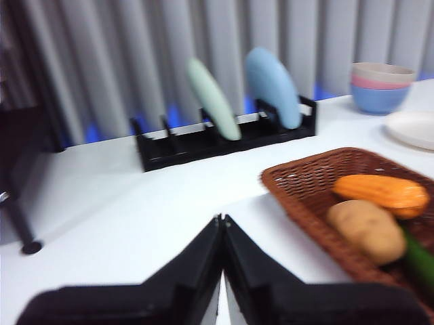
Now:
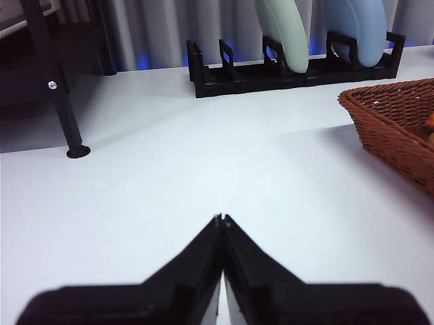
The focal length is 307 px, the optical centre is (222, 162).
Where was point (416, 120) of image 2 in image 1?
[326, 186]
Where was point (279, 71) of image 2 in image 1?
[215, 140]
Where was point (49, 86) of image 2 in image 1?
[1, 199]
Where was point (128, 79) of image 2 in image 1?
[77, 155]
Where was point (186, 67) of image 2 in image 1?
[133, 136]
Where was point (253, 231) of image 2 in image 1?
hidden
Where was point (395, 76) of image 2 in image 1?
[316, 134]
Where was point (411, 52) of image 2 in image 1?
[331, 105]
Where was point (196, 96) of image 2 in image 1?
[144, 169]
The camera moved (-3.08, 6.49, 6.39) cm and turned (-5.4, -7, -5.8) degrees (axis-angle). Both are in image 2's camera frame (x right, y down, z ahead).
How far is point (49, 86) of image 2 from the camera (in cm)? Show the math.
In image 1: (1, 199)
Lens distortion: small
Corrected for the turn = (1, 199) rotated by (5.4, 7, 5.8) degrees = (53, 149)
Disparity in y = 149 - 86 = 63 px
Pixels from centre = 149 - 162 = -13 px
Depth = (focal length * move down - pixels from centre * move ahead) / disparity = (307 * 6.49 - (-13) * 6.39) / 63 = (1992.43 - (-83.07)) / 63 = 2075.5 / 63 = 32.9 cm
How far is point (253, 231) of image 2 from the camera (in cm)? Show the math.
In image 1: hidden, so can't triangulate
Depth by eye: about 27.6 cm
